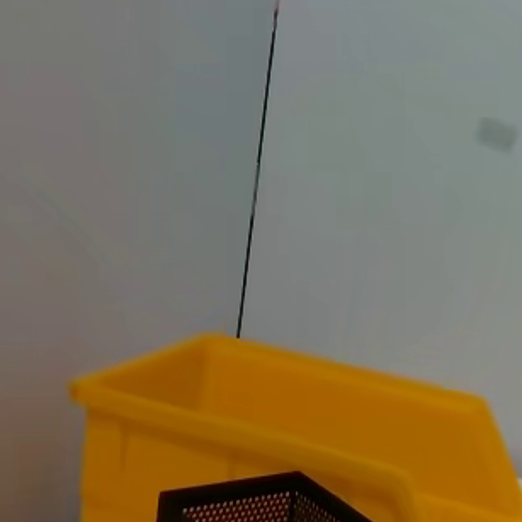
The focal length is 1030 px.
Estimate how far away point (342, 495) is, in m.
0.471
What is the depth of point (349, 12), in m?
0.848
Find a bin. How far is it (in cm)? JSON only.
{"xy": [303, 419], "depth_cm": 61.1}
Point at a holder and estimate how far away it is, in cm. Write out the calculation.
Position in the image: (269, 521)
Edge pixels: (157, 511), (357, 511)
Size in pixels = 357 - 157 = 200 px
Real size ~ 8.3 cm
Distance from the camera = focal length * real size / size in pixels = 1030 * 8.3 / 200 = 42.7 cm
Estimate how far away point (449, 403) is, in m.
0.577
